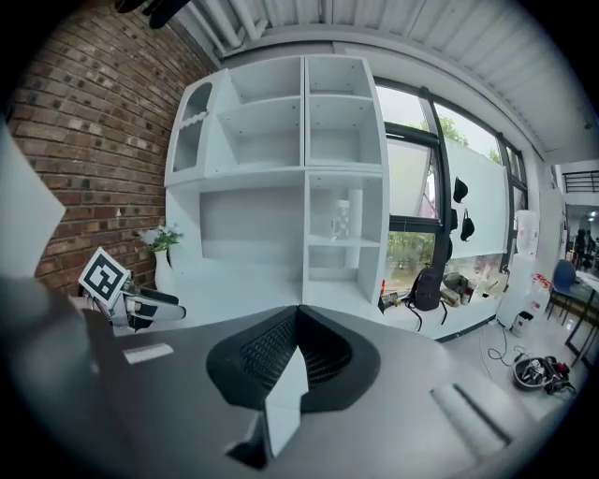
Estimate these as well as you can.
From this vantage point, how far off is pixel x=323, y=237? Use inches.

22.3 inches

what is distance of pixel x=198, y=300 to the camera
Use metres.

0.483 metres

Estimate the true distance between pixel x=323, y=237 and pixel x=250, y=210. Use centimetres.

48.6 centimetres

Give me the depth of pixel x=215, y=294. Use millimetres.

551 millimetres

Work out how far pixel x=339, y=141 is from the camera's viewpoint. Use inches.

25.3 inches

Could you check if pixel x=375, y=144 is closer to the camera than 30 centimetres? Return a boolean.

False

